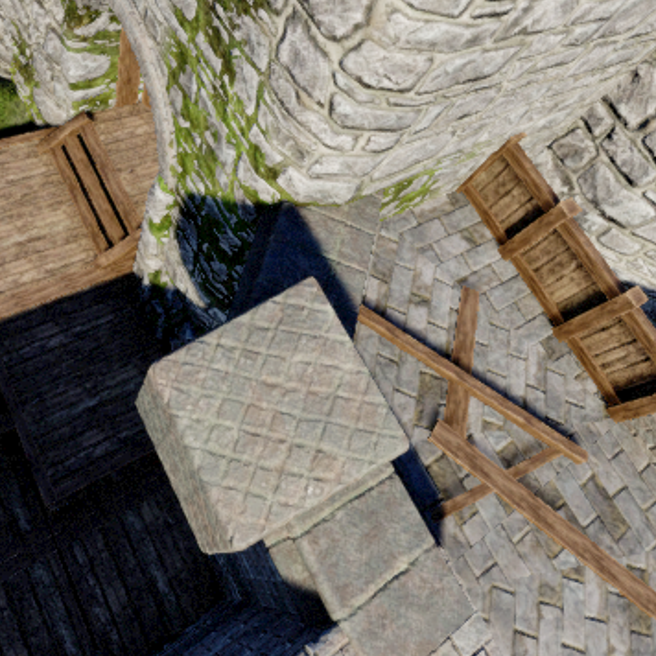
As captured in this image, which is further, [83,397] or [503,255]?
[83,397]

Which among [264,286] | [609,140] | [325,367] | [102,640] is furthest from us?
[102,640]

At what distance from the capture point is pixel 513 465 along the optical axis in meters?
6.78

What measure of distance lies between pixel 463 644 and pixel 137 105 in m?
9.68

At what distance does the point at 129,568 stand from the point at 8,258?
5.53m

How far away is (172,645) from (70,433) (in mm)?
3619

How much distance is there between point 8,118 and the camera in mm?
10705

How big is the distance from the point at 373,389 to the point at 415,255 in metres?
3.42

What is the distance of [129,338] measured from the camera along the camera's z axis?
962 cm

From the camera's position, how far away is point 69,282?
950 centimetres

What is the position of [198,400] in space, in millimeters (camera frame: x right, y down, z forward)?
(-896, 465, 4133)

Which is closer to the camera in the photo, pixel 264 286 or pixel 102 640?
pixel 264 286

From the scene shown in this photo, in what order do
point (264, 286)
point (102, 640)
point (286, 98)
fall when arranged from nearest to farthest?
point (286, 98) < point (264, 286) < point (102, 640)

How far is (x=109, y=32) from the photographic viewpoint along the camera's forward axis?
8473 millimetres

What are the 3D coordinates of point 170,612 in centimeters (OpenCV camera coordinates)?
(-264, 459, 1056)

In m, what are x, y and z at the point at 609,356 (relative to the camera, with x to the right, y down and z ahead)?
(3.29, 0.27, 7.21)

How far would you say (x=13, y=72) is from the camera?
35.0 feet

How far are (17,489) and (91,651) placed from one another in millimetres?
2766

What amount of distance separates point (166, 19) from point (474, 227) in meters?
4.57

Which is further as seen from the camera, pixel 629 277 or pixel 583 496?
pixel 629 277

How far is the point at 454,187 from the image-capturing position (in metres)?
7.60

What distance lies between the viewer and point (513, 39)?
4209 millimetres

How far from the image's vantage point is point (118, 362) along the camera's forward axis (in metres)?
9.45
